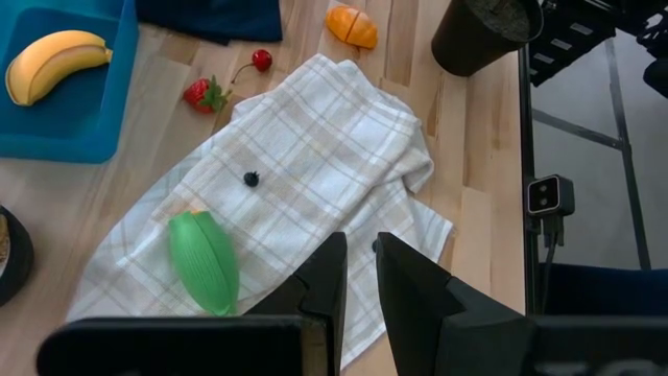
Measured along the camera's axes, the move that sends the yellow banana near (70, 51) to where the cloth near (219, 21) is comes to 0.108 m right, 0.070 m up and 0.084 m forward.
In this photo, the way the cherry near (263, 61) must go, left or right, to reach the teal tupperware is left.
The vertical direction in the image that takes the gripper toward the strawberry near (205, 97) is up.
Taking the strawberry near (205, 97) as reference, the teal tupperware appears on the left side in the photo.
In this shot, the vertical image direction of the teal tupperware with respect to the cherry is down.
